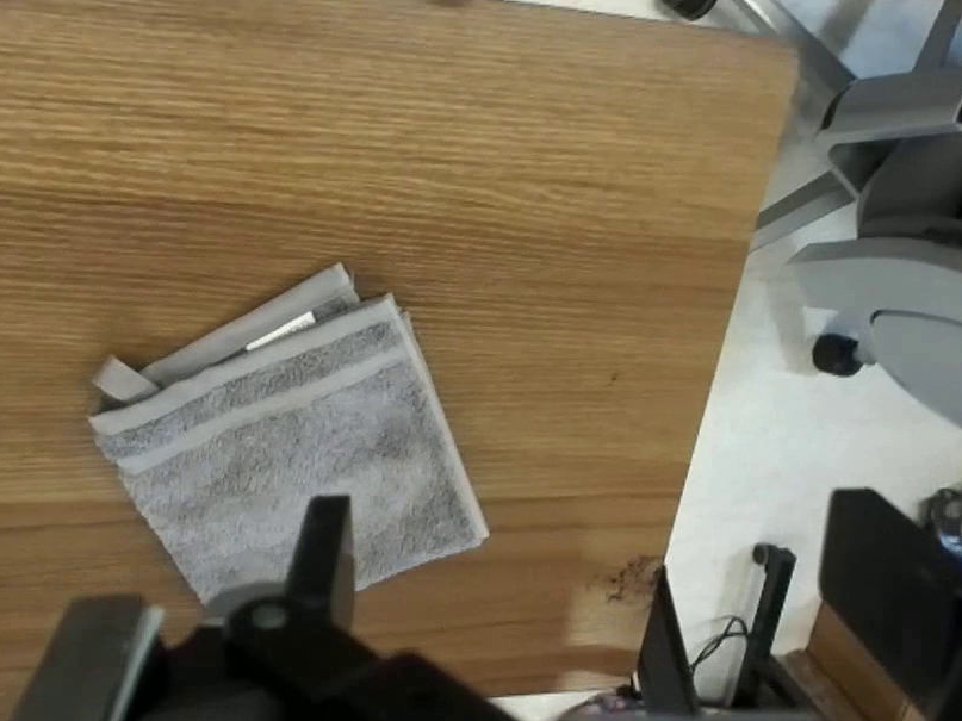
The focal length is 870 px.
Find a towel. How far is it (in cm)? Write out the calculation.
Pixel: (283, 421)
Opposite edges: (141, 512), (435, 394)
Apparent size = sqrt((435 - 141)^2 + (512 - 394)^2) = 317 px
Physical size: about 17.4 cm
Depth = focal length * physical size / apparent size = 870 * 17.4 / 317 = 47.8 cm
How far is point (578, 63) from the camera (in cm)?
45.3
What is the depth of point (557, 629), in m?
0.62
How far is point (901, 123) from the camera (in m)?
0.78
